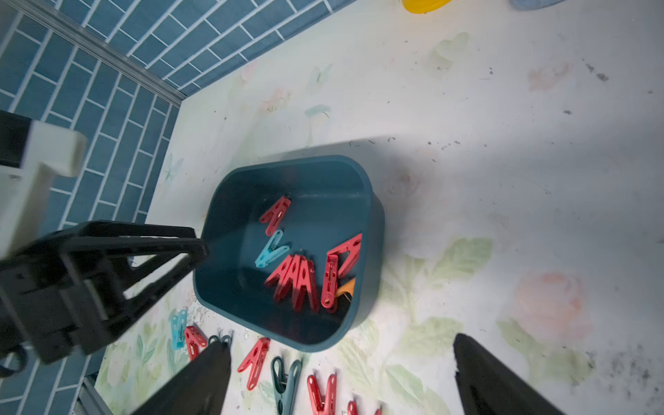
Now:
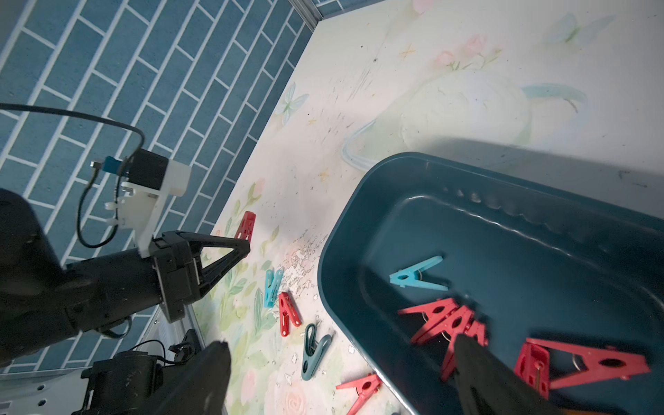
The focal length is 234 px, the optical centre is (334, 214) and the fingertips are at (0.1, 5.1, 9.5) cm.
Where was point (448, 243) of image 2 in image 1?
[284, 221]
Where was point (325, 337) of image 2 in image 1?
[224, 337]
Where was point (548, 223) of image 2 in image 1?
[329, 182]
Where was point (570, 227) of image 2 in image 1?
[338, 178]
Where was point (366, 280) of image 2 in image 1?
[245, 276]
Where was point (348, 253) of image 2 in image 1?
[223, 262]
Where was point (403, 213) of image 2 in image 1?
[258, 217]
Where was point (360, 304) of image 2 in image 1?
[243, 295]
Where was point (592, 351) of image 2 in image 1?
[350, 241]
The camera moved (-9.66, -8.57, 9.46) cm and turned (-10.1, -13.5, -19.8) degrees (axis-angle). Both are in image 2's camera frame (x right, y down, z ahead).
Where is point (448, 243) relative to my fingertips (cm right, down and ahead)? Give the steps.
In image 1: (284, 221)
Lens distortion: small
Corrected for the turn = (284, 221) rotated by (10.1, 13.5, 19.8) degrees = (346, 173)
Shift in x = 346 - 448 = -102 px
Pixels from centre = 346 - 334 = 12 px
Depth = (focal length * move right - pixels from centre * move ahead) / shift = (234 * (-9.66) - 12 * 9.46) / (-102) = (-2260.44 - 113.52) / (-102) = -2373.96 / (-102) = 23.3 cm
Right of the camera: about 11.3 cm
Down from the camera: about 2.7 cm
From the fingertips = (right, down, depth) - fingertips = (11.3, 2.7, 23.3) - (0.1, 5.1, 9.5) = (11.2, -2.4, 13.8) cm
Between the fingers? no
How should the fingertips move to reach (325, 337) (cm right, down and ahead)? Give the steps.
In image 1: (224, 337)
Lens distortion: small
Corrected for the turn = (224, 337) rotated by (10.1, 13.5, 19.8) degrees = (266, 252)
Shift in y = 252 - 337 = -85 px
Pixels from centre = 252 - 214 = 38 px
Depth = (focal length * move down - pixels from centre * move ahead) / shift = (234 * (-8.57) - 38 * 9.46) / (-85) = (-2005.38 - 359.48) / (-85) = -2364.86 / (-85) = 27.8 cm
Right of the camera: about -1.1 cm
Down from the camera: about 13.7 cm
From the fingertips = (right, down, depth) - fingertips = (-1.1, 13.7, 27.8) - (0.1, 5.1, 9.5) = (-1.2, 8.6, 18.3) cm
Between the fingers? no
